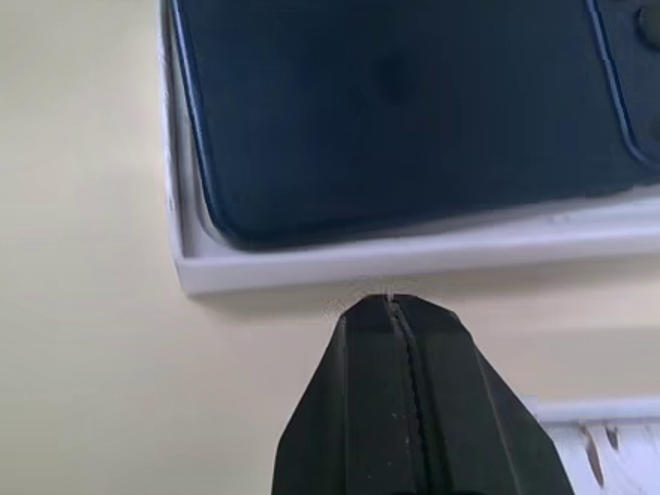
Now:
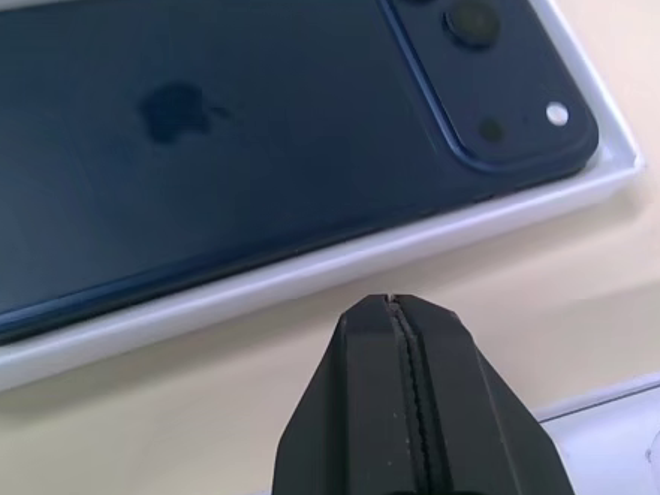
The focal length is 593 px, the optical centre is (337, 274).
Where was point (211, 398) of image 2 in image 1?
hidden
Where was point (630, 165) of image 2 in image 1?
out of view
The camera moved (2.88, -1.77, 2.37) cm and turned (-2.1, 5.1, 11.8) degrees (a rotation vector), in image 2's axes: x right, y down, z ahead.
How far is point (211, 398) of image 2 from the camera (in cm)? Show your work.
Match in image 1: hidden, so can't triangulate
Depth by eye ~ 12.9 cm
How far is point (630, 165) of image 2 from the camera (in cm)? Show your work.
Match in image 1: out of view, so can't triangulate
Depth by eye ~ 15.8 cm
